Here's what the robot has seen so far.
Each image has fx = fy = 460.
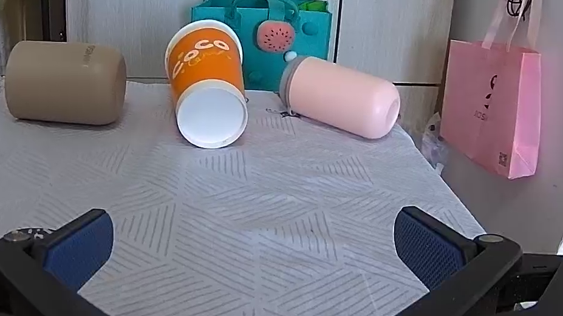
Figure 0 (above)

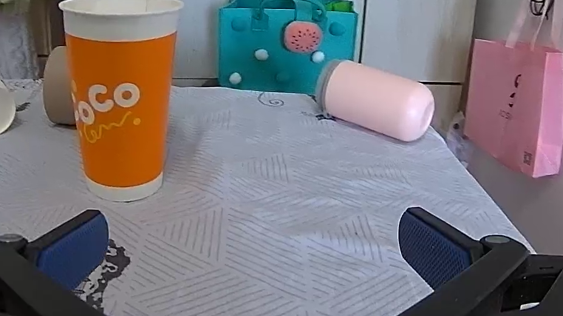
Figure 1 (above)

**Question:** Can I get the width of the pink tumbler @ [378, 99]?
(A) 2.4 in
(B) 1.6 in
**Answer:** (A)

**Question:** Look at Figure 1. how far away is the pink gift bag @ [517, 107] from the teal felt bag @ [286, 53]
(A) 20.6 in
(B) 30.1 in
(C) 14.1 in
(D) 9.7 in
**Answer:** (A)

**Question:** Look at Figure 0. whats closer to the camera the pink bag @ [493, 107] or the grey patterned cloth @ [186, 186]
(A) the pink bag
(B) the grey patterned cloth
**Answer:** (B)

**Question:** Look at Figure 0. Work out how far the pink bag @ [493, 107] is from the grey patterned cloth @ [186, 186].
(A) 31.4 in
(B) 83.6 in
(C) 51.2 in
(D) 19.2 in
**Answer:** (A)

